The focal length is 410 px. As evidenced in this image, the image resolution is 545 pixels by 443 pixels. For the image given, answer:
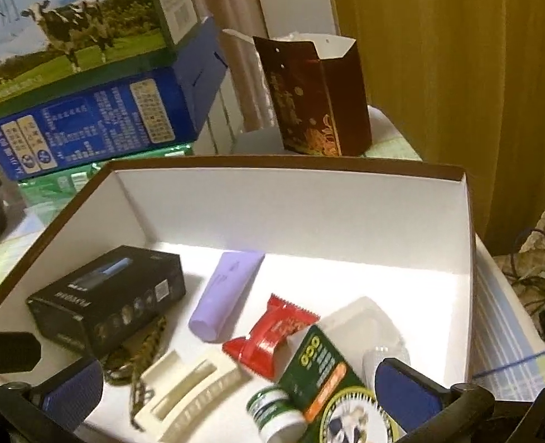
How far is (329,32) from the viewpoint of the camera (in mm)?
593

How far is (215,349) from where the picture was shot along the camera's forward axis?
1.025ft

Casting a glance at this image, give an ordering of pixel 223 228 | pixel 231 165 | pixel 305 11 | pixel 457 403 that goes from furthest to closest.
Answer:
pixel 305 11, pixel 223 228, pixel 231 165, pixel 457 403

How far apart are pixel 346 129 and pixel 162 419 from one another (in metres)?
0.37

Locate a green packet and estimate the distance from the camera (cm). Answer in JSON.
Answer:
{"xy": [324, 388], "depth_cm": 24.7}

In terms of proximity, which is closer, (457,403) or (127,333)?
(457,403)

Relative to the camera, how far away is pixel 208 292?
14.44 inches

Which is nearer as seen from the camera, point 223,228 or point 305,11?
point 223,228

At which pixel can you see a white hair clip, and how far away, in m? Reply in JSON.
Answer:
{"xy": [193, 394], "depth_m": 0.288}

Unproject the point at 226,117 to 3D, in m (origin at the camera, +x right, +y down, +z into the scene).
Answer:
(-0.064, -0.149, 0.579)

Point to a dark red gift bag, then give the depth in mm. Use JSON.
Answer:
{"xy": [312, 97], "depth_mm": 455}

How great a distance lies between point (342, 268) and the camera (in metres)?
0.38

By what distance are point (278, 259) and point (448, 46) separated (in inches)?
17.90

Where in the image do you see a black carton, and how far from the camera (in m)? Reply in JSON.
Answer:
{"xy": [111, 298], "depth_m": 0.310}

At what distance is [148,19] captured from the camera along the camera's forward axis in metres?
0.34

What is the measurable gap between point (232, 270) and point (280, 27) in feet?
2.65

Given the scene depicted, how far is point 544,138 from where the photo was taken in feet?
2.36

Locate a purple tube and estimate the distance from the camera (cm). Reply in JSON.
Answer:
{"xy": [226, 294], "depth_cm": 36.3}

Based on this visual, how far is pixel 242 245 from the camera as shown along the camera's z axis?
0.42m

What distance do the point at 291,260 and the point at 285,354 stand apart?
0.12 meters

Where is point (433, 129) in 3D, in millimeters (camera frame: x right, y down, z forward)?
(277, -161, 670)

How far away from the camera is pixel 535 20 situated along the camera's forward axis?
22.14 inches

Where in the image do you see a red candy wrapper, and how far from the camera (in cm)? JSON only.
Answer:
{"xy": [273, 332], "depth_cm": 31.7}
